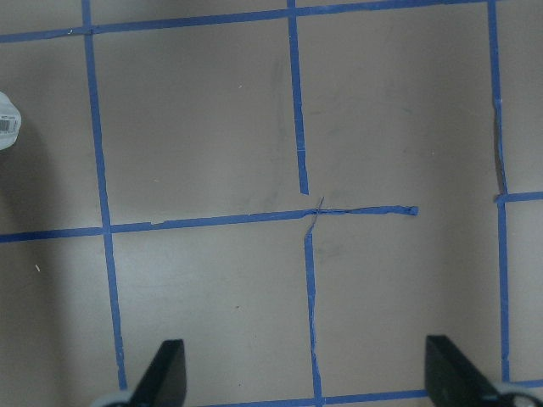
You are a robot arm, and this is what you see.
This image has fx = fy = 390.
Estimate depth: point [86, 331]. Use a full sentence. In this image, the depth of point [86, 331] is roughly 49.0 cm.
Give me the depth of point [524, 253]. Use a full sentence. From where the picture was taken, point [524, 253] is about 48.3 cm away.
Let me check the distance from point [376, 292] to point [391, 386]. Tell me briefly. Straight-line distance, point [376, 292] to point [391, 386]: 12.3 cm.
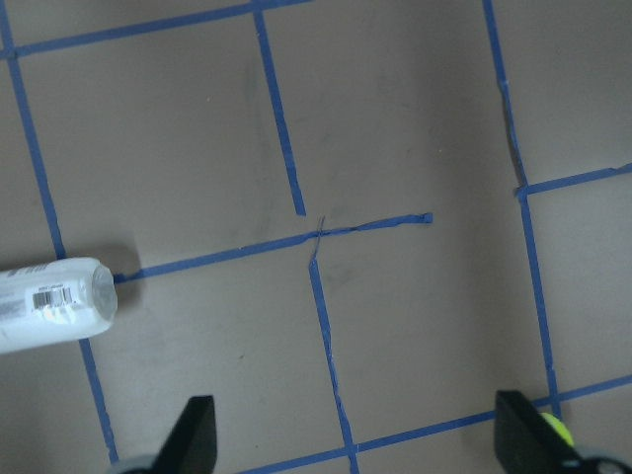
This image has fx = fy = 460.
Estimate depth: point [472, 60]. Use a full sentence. In this image, the depth of point [472, 60] is roughly 48.0 cm.
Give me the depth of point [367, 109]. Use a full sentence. From where the picture was taken, point [367, 109] is about 47.5 cm away.
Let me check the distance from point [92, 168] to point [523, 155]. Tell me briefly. Straight-line distance, point [92, 168] to point [523, 155]: 44.7 cm.
